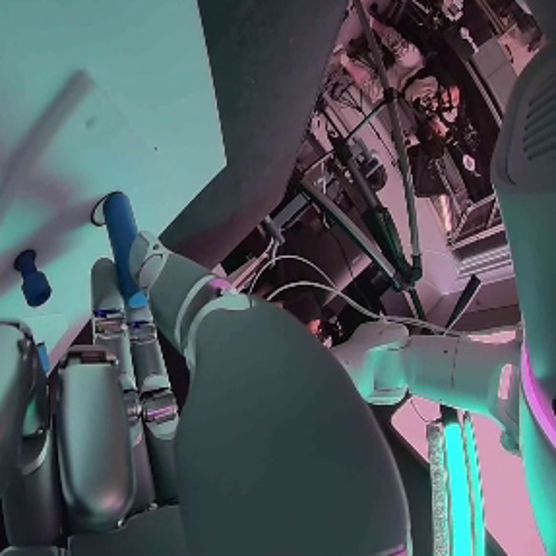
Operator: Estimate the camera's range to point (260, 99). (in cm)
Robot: Around 20.4 centimetres.
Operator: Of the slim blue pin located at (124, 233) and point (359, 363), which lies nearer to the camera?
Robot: Pretty sure it's the slim blue pin located at (124, 233).
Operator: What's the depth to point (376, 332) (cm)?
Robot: Depth: 45.5 centimetres.
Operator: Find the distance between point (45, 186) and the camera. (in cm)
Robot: Around 7.9 centimetres.
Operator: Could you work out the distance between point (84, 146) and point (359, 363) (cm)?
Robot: About 41.8 centimetres, straight-line.
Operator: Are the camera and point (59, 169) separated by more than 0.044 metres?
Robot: yes
